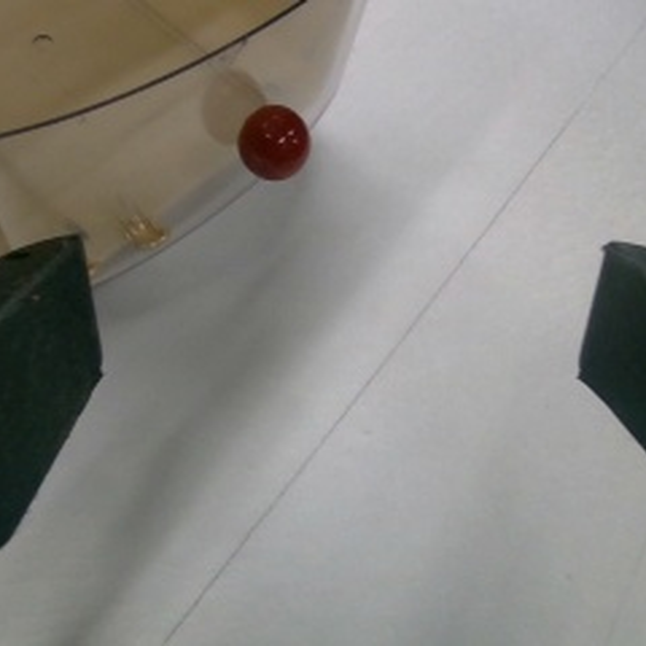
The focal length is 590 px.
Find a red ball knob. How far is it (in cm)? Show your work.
Location: (275, 130)
Endpoints: (274, 106), (274, 178)
Span in the image = 178 - 106 = 72 px
Real span ≈ 1.6 cm
Distance = focal length * real span / span in the image = 590 * 1.6 / 72 = 13.1 cm
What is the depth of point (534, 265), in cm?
20.5
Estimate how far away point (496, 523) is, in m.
0.162
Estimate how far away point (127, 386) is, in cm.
16.0
